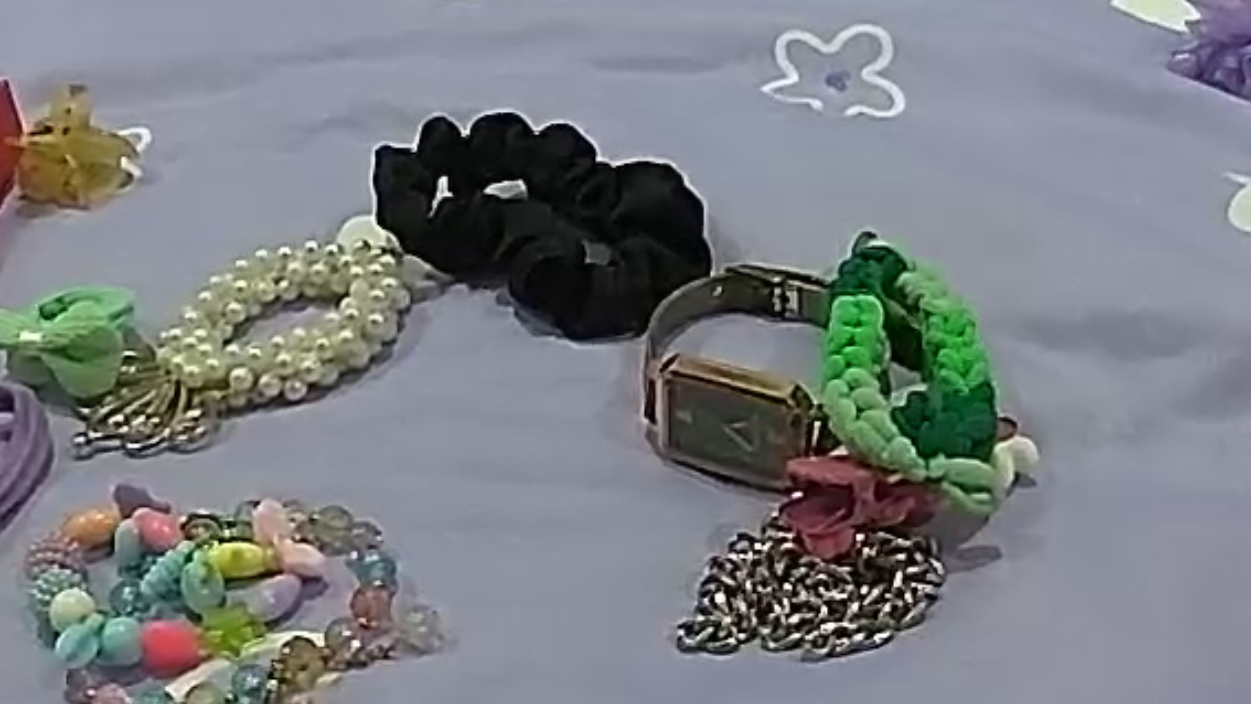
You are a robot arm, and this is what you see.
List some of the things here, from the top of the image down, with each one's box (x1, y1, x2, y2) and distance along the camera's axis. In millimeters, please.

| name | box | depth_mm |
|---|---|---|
| yellow hair clip | [15, 84, 137, 210] | 423 |
| black scrunchie | [373, 110, 713, 342] | 331 |
| pearl bracelet | [75, 218, 413, 455] | 324 |
| green hair tie | [819, 234, 1002, 514] | 285 |
| wristwatch | [642, 265, 832, 490] | 280 |
| silver chain | [673, 516, 947, 660] | 254 |

